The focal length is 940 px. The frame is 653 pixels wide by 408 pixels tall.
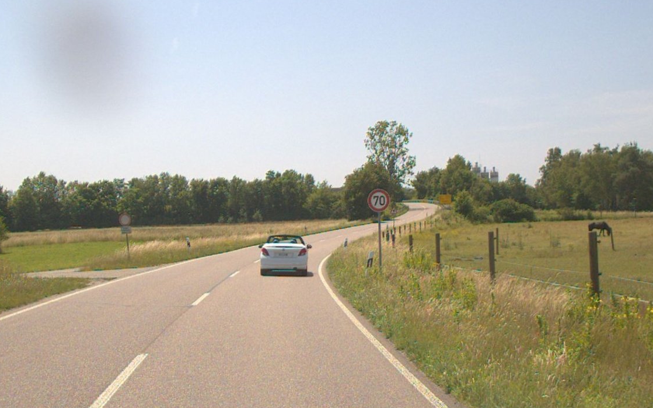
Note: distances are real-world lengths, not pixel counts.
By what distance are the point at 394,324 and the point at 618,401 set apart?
6911 mm

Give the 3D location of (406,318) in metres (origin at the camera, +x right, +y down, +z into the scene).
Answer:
(1.26, 1.74, 15.10)

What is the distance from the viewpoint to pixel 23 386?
9.42m

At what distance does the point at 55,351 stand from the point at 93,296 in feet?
33.5

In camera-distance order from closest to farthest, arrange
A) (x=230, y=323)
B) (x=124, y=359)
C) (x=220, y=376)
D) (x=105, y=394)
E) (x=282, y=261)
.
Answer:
1. (x=105, y=394)
2. (x=220, y=376)
3. (x=124, y=359)
4. (x=230, y=323)
5. (x=282, y=261)

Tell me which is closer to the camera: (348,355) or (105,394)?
(105,394)

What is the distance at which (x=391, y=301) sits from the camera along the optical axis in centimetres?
1681

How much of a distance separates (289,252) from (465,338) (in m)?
20.7

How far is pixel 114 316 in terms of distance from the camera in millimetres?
17416

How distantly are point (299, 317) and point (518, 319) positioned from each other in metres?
5.02

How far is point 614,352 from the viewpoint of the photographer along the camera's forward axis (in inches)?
427

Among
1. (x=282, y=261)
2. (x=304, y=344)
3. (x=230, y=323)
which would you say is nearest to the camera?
(x=304, y=344)

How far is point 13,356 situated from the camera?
11.7m

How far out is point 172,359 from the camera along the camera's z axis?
37.8ft

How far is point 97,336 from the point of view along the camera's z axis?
1417 cm

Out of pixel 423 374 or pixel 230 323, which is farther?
pixel 230 323

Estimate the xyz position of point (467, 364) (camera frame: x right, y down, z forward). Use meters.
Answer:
(1.51, 1.65, 10.21)

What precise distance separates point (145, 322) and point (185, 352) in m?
4.24

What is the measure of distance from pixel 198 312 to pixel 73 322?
2880 mm

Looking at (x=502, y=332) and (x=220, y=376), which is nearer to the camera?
(x=220, y=376)

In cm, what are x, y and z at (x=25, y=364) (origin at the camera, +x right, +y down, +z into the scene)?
(-357, 182, 1094)

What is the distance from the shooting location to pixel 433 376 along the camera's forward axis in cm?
1049

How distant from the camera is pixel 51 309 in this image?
18619 millimetres
